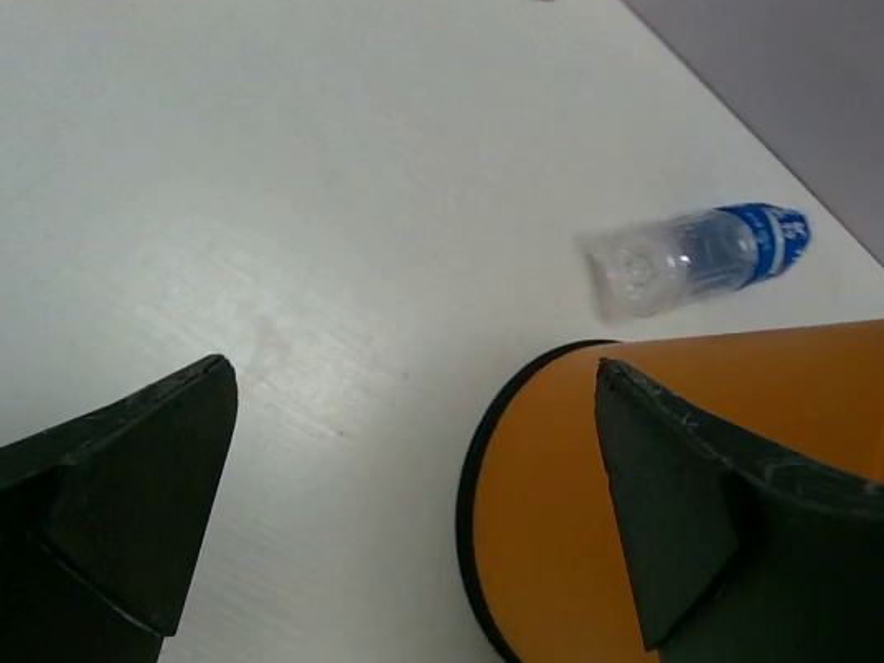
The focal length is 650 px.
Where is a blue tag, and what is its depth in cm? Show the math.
Position in the image: (780, 228)
Edge pixels: (758, 202), (781, 273)
Apparent size = √((781 − 758)² + (273 − 202)²) = 75 px
Actual size ≈ 5.5 cm
Distance = focal length × actual size ÷ apparent size = 650 × 5.5 ÷ 75 = 47.7 cm
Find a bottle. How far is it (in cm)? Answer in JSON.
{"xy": [655, 268], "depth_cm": 43.1}
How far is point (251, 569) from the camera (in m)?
0.335
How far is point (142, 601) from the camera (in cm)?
10.4
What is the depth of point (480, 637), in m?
0.387
